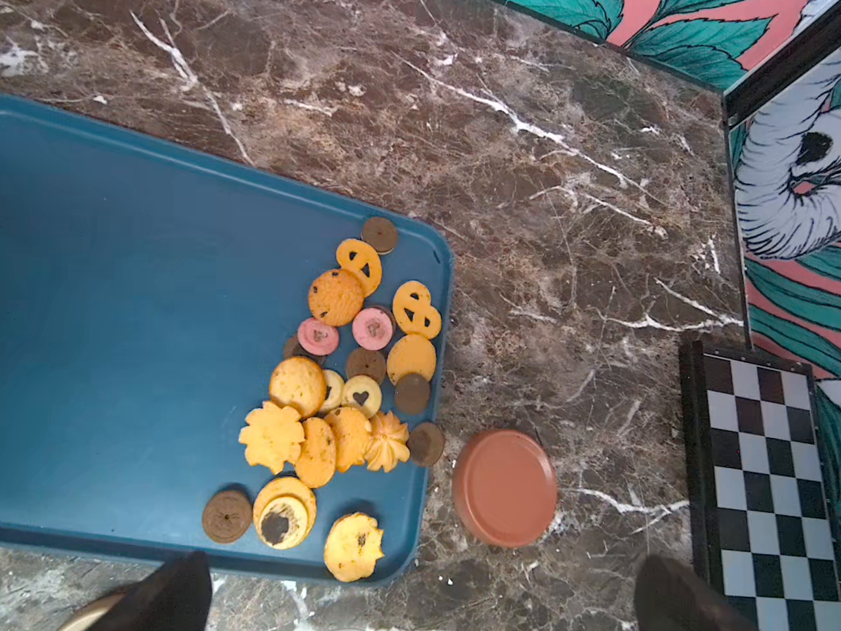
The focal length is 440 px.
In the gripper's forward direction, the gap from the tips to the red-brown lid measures 7.5 inches.
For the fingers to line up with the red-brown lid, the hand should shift 2.5 inches to the right.
